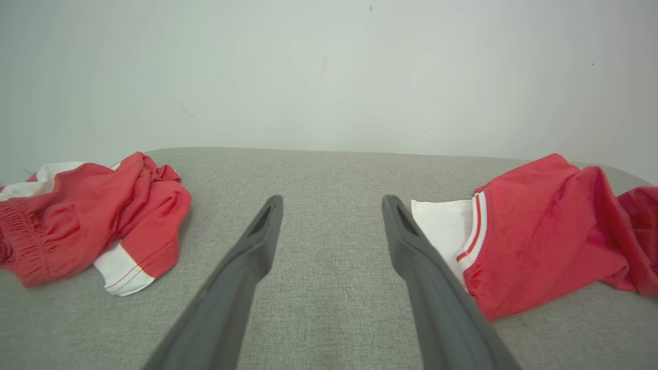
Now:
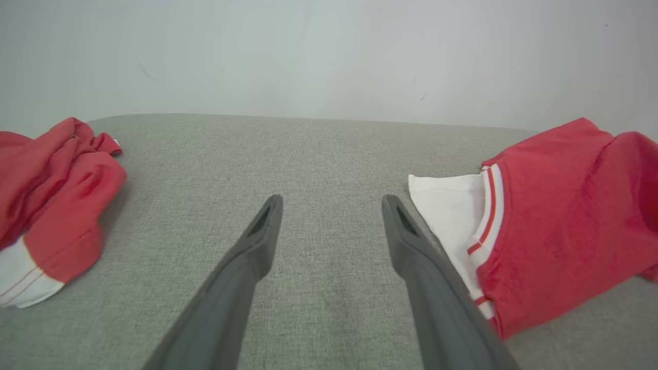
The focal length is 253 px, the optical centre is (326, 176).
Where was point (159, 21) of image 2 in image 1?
[201, 69]
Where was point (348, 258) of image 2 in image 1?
[364, 264]
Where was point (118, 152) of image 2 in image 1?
[178, 180]
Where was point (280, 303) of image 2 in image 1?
[314, 294]
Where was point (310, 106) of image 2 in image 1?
[326, 138]
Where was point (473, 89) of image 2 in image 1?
[472, 122]
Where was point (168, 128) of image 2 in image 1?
[212, 160]
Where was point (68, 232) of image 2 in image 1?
[158, 240]
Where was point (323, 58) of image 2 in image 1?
[338, 98]
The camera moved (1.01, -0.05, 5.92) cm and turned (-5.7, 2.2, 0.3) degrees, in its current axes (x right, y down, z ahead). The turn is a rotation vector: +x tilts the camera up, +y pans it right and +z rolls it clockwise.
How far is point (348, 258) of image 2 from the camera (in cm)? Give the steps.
Match in image 1: (364, 264)
Lens distortion: small
Corrected for the turn = (364, 264) rotated by (5.7, -2.2, -0.3) degrees = (354, 236)
Disparity in y = 236 - 258 = -22 px
Pixels from centre = 236 - 176 = 60 px
Depth = (focal length × move down - pixels from centre × move ahead) / disparity = (253 × (-0.05) - 60 × 5.92) / (-22) = (-12.65 - 355.2) / (-22) = -367.85 / (-22) = 16.7 cm
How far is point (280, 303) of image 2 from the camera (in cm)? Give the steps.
Match in image 1: (314, 294)
Lens distortion: small
Corrected for the turn = (314, 294) rotated by (5.7, -2.2, -0.3) degrees = (305, 265)
Disparity in y = 265 - 303 = -38 px
Pixels from centre = 265 - 176 = 89 px
Depth = (focal length × move down - pixels from centre × move ahead) / disparity = (253 × (-0.05) - 89 × 5.92) / (-38) = (-12.65 - 526.88) / (-38) = -539.53 / (-38) = 14.2 cm
